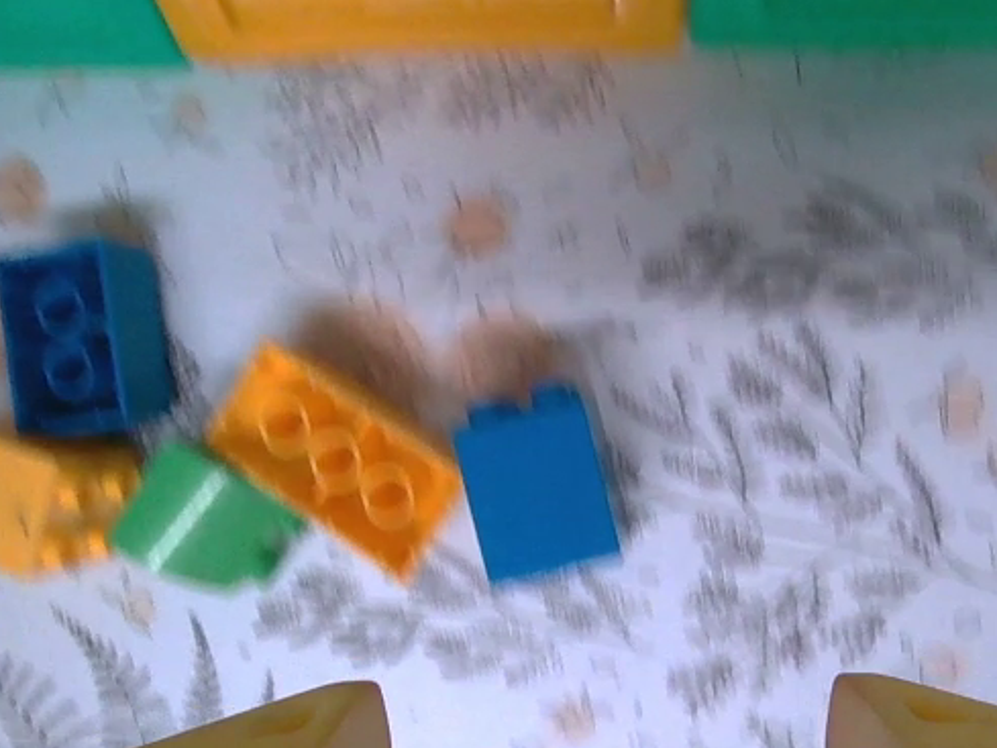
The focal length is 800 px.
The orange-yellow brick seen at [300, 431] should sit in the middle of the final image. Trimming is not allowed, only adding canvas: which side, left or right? left
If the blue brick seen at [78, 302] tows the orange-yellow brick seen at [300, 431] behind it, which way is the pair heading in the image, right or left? left
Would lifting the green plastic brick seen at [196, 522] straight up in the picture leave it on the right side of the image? no
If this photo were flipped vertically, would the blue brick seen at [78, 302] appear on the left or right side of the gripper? left
